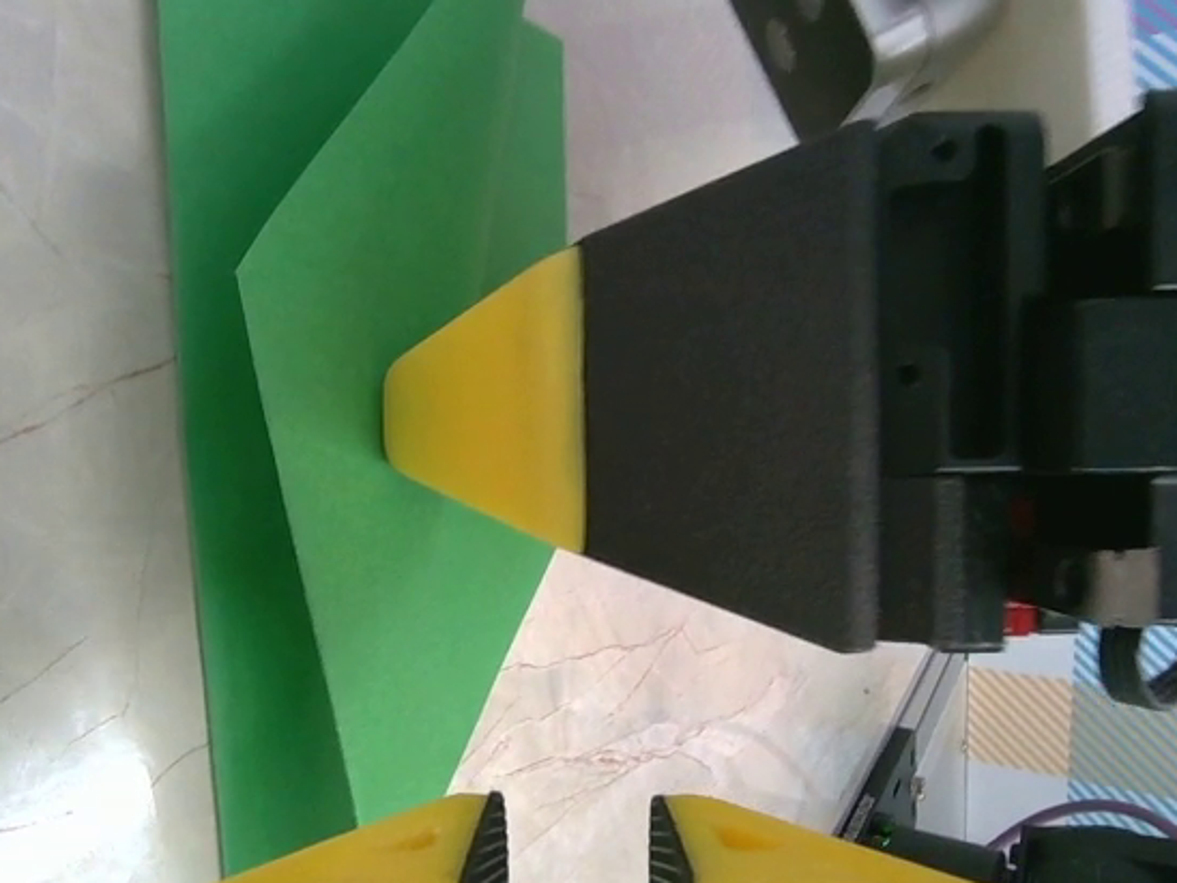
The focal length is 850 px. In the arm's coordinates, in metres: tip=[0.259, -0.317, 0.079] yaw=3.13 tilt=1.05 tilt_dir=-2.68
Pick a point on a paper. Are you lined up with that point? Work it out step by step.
Paper: pixel (303, 323)
Spot straight below the gripper: (227, 743)
Error right in the picture ~ 0.005 m
Error up in the picture ~ 0.062 m
Picture right, in the arm's axes = (cos(yaw), sin(yaw)) = (cos(3.13), sin(3.13)) = (-1.000, 0.012)
Picture up, in the arm's axes = (-sin(yaw), cos(yaw)) = (-0.012, -1.000)
Move = error right * picture right + error up * picture up = 0.005 * (-1.000, 0.012) + 0.062 * (-0.012, -1.000) = (-0.006, -0.062) m
New position = tip + move = (0.259, -0.317) + (-0.006, -0.062) = (0.253, -0.379) m
Length of the move = sqrt((-0.006)**2 + (-0.062)**2) = 0.062 m
Lined up (within 0.02 m)? 0.062 >= 0.02, so no
